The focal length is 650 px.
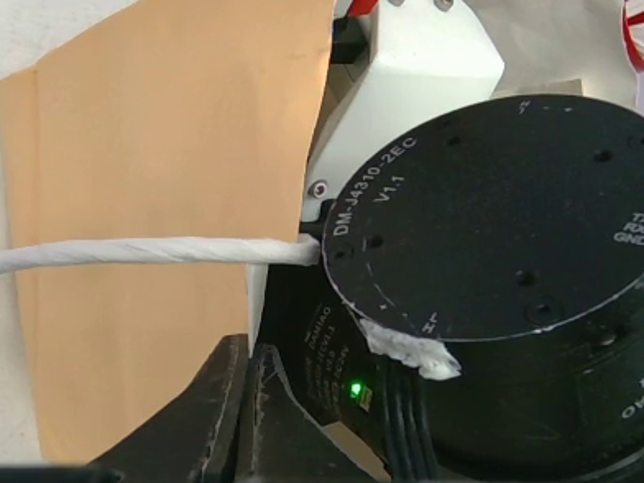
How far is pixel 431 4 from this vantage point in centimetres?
20.0

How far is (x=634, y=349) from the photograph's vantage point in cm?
10.5

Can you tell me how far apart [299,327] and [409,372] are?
7.7 cm

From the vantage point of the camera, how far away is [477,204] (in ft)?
0.389

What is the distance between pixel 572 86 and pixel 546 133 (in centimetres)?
10.4

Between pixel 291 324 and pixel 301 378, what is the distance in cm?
1.7

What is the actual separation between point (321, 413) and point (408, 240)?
2.88 inches

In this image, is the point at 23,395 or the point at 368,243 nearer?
the point at 368,243

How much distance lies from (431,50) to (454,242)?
0.095 meters

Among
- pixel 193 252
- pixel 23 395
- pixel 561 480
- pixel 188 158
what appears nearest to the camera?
pixel 561 480

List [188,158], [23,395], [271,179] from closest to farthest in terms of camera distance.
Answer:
[271,179]
[188,158]
[23,395]

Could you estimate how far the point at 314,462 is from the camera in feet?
0.257

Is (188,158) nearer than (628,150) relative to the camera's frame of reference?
No

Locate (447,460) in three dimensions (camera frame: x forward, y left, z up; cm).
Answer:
(12.9, -2.5, -4.4)

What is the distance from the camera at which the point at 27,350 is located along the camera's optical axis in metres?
0.334

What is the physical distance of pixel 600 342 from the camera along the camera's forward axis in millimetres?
101

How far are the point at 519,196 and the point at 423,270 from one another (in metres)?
0.021

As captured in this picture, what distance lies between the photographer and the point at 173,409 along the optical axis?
0.097 meters

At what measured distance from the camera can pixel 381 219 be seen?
4.96 inches

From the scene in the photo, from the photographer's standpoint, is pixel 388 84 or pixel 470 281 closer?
pixel 470 281

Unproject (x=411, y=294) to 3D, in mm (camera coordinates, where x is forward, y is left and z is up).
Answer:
(111, -15, -9)

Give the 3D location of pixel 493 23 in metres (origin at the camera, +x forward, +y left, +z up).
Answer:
(0.213, -0.054, 0.069)

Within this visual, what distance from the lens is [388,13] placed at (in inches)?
7.36
